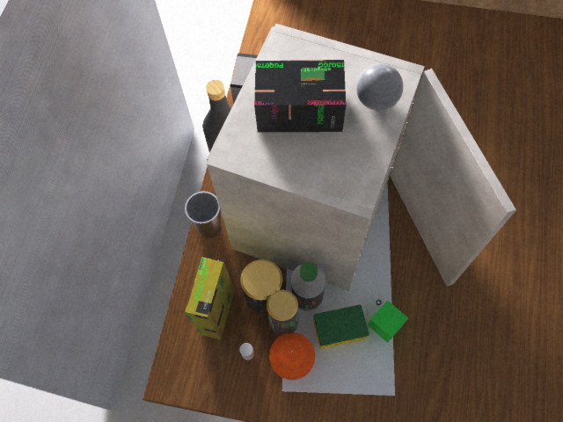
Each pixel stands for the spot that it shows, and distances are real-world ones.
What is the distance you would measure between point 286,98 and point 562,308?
68.9cm

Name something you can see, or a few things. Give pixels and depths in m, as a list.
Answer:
- ball (379, 87): 0.806 m
- box (300, 96): 0.792 m
- cup (204, 212): 1.163 m
- cylinder (246, 351): 1.039 m

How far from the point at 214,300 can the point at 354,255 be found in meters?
0.238

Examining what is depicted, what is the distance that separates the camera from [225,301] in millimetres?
1054

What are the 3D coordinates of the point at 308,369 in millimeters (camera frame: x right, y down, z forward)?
(46, 275, 1011)

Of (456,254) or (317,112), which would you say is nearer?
(317,112)

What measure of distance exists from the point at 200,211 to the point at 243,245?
11.6 cm

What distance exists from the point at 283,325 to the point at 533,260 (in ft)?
1.682

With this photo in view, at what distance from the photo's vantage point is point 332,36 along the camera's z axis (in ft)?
4.477

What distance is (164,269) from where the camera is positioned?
6.567 ft

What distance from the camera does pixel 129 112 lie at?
1.566 m

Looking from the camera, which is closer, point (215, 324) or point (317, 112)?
point (317, 112)

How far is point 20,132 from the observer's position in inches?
42.11

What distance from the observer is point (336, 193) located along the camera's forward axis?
0.809 meters

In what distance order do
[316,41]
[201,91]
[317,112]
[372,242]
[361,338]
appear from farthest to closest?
[201,91] > [372,242] > [361,338] > [316,41] > [317,112]

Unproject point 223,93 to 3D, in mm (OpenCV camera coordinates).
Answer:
(-95, -193, 959)

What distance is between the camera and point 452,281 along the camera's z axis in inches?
43.01

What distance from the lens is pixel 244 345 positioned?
104.3 cm
